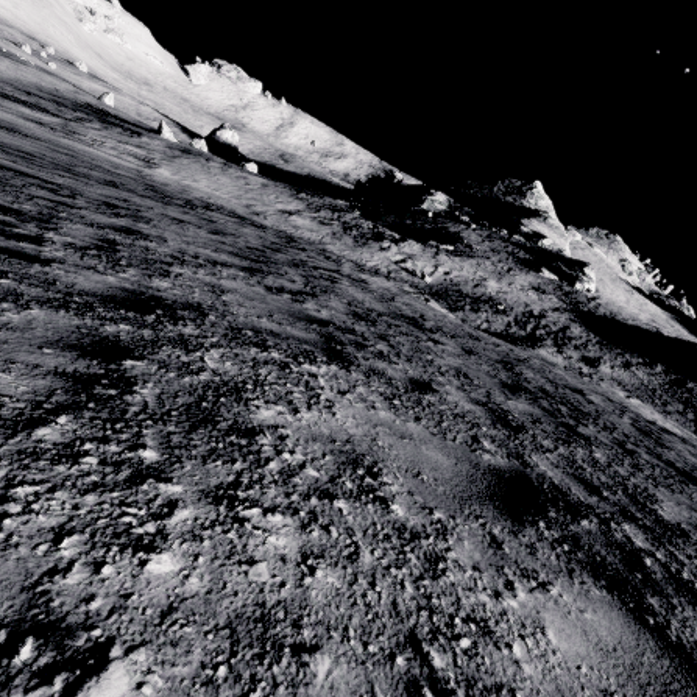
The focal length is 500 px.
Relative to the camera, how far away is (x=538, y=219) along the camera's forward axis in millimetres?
69115

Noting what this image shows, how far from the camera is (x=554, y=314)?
34.5 metres

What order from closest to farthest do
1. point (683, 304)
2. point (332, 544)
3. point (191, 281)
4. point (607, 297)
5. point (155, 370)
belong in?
1. point (332, 544)
2. point (155, 370)
3. point (191, 281)
4. point (607, 297)
5. point (683, 304)

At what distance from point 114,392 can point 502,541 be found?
1.96m

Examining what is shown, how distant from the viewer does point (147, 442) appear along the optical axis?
1.77 m

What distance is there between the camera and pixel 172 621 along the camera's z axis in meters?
1.07

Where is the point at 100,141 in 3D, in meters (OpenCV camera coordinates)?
(-12.74, -10.52, 26.04)

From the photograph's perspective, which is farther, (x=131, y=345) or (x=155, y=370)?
(x=131, y=345)

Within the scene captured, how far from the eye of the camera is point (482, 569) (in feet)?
6.72

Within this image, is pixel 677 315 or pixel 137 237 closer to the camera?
pixel 137 237

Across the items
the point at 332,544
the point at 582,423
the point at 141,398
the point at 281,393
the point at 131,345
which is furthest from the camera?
the point at 582,423

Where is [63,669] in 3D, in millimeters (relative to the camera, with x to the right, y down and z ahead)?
(-521, 586, 854)

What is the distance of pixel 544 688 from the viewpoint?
147 centimetres

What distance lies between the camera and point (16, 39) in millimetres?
67817

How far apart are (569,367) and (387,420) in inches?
837

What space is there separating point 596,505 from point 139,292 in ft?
13.7

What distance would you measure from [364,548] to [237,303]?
14.7 ft

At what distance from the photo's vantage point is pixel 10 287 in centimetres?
285

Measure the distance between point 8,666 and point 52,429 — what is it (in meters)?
0.88

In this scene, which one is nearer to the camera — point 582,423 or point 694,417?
point 582,423

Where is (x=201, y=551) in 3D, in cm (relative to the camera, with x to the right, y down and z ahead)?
(-41, 57, 134)

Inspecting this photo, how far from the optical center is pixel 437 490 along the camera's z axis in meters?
2.73

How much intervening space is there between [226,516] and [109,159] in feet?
77.2
